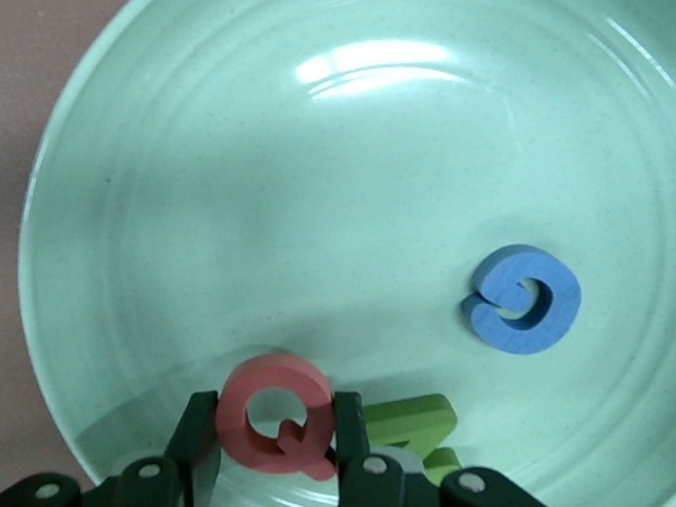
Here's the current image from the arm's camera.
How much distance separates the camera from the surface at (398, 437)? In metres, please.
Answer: I'd say 0.173 metres.
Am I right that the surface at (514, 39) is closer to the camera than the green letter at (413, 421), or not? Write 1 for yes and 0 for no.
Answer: 1
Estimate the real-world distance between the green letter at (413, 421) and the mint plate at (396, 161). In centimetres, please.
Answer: Around 7.9 centimetres, point to point.
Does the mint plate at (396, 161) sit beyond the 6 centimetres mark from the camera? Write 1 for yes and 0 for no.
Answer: 1
